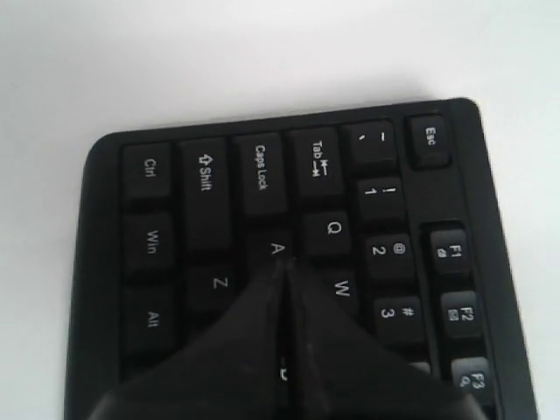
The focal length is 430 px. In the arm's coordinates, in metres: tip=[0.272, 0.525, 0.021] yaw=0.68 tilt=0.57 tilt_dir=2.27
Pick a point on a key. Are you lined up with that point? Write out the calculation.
Key: pixel (278, 248)
Where the gripper would land: (282, 308)
Offset right in the image ≈ -0.001 m
Offset up in the image ≈ 0.019 m
Image right, in the arm's axes = (cos(yaw), sin(yaw)) = (cos(0.68), sin(0.68)) = (0.778, 0.629)
Image up, in the arm's axes = (-sin(yaw), cos(yaw)) = (-0.629, 0.778)
Move = offset right · image right + offset up · image up = -0.001 · (0.778, 0.629) + 0.019 · (-0.629, 0.778) = (-0.013, 0.014) m
New position = tip + move = (0.272, 0.525) + (-0.013, 0.014) = (0.259, 0.539) m
Length of the move = √((-0.013)² + 0.014²) = 0.019 m
Lined up (within 0.02 m)? 0.019 < 0.02, so yes
